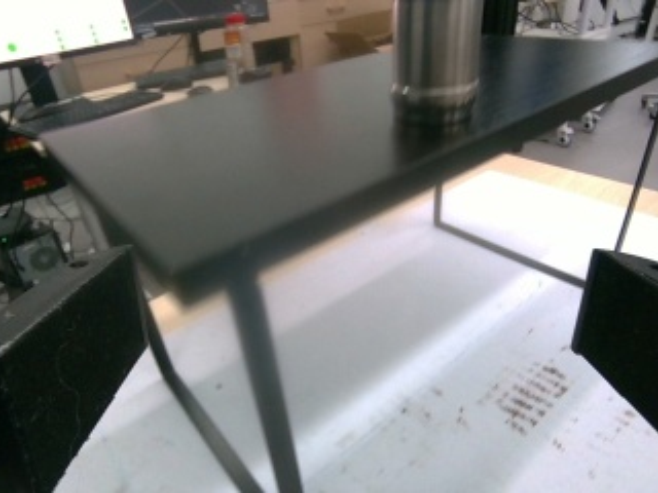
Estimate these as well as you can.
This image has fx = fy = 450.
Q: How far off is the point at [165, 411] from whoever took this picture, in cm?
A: Around 34.7 centimetres.
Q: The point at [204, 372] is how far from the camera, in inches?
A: Around 14.9 inches.
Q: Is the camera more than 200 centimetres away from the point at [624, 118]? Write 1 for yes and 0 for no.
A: 1
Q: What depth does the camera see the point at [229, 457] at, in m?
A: Around 0.311 metres.
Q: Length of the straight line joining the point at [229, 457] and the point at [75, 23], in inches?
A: Around 57.8 inches.
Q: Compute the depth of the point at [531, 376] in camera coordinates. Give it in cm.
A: Around 35.5 centimetres.
